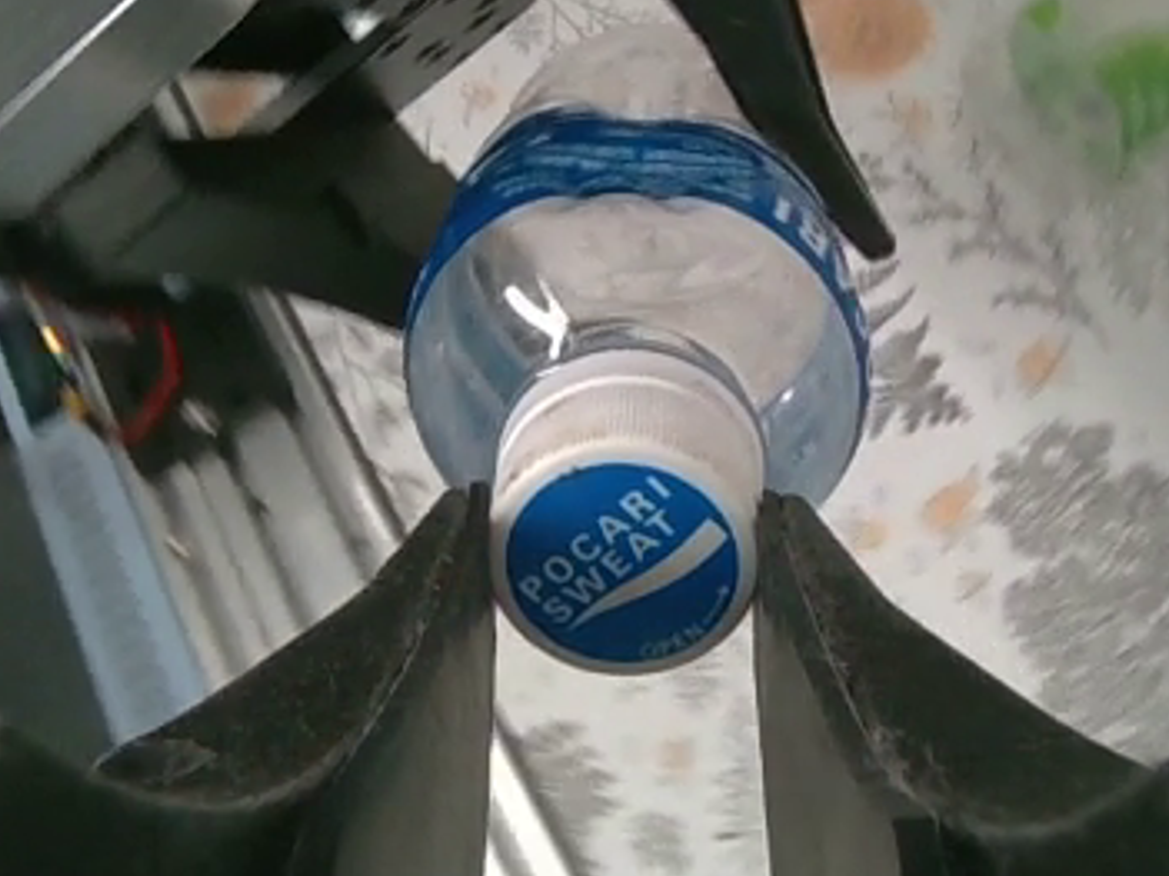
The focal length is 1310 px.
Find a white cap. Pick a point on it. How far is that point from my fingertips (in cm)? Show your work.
Where the fingertips would meet: pixel (633, 516), depth ≈ 14.9 cm
White cap: pixel (631, 467), depth ≈ 13.2 cm
Ahead = object depth - fingertip depth = 13.2 - 14.9 = -1.7 cm
Right of the fingertips ≈ 0.0 cm
Down from the fingertips ≈ -0.7 cm
Straight-line distance = √(ahead² + right² + down²) = √((-1.7)² + 0.0² + (-0.7)²) = 1.8 cm
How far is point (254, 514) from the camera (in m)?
0.513
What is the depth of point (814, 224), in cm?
18.0
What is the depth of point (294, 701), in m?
0.087
